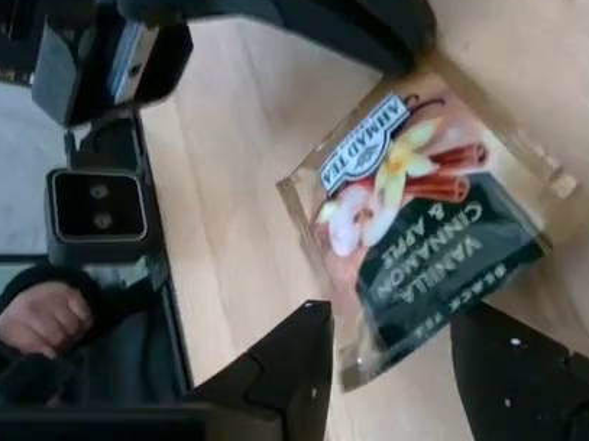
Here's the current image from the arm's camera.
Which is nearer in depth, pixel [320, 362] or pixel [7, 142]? Pixel [320, 362].
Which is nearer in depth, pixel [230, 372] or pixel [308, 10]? Pixel [230, 372].
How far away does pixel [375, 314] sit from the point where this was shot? ~11.7 cm.
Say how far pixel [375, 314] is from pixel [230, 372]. ~5.6 cm.
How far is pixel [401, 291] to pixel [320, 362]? ~3.7 cm.
